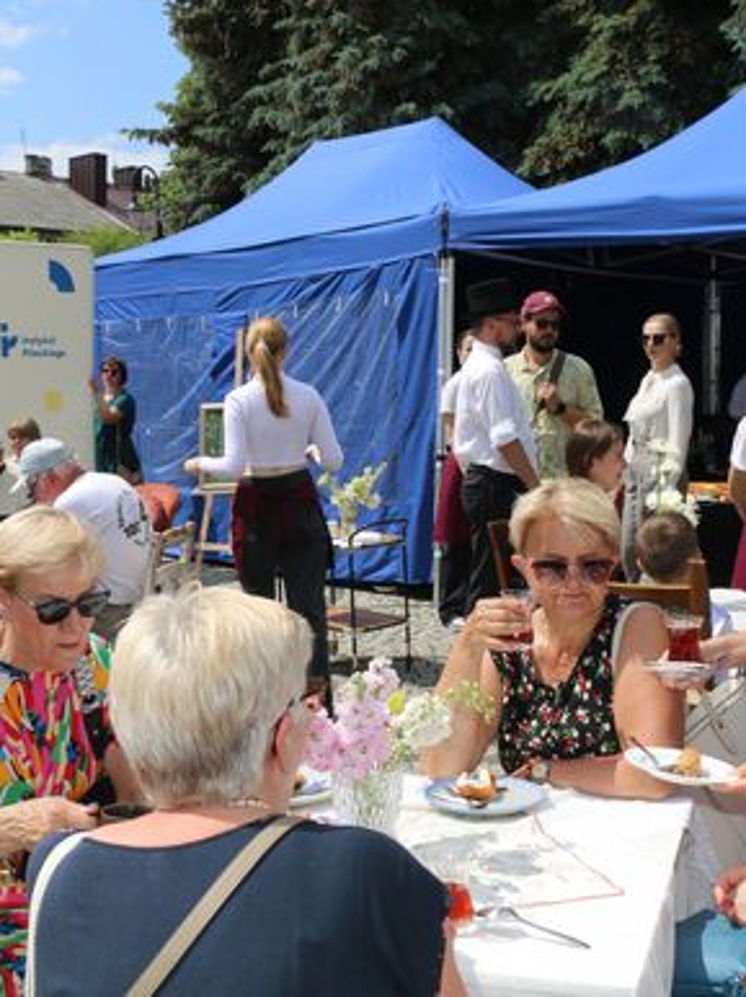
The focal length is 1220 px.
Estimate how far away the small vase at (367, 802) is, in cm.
196.0
